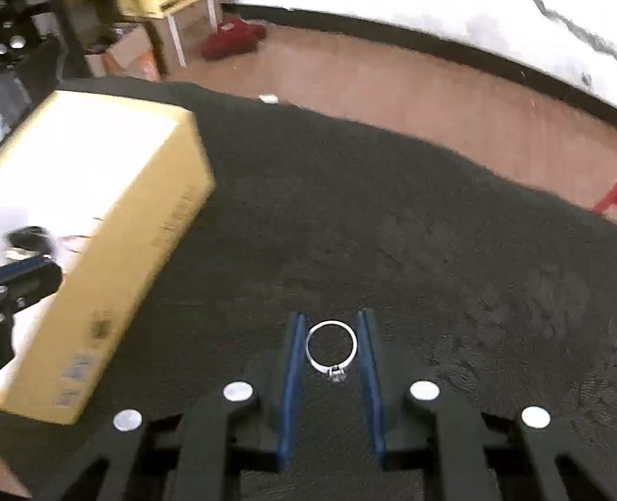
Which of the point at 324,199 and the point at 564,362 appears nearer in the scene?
the point at 564,362

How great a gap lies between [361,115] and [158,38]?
33.73 inches

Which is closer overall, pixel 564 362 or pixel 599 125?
pixel 564 362

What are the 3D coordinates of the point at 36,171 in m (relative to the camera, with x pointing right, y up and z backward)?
(-0.366, 0.099, -0.374)

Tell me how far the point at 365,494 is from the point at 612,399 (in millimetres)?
267

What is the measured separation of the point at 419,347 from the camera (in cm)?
30.0

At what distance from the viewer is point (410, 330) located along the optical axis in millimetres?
308

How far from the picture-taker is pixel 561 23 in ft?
3.05

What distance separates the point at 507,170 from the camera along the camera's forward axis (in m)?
1.02

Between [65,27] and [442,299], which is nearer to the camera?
[442,299]

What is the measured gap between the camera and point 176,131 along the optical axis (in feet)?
0.99

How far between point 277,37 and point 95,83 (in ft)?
3.72

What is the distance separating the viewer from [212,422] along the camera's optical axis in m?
0.07

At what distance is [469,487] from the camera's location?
0.05 meters

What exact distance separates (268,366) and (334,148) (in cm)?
36.7

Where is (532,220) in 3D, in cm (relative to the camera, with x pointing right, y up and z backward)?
(26.0, 3.3, -36.2)

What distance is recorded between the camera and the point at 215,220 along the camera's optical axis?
377mm
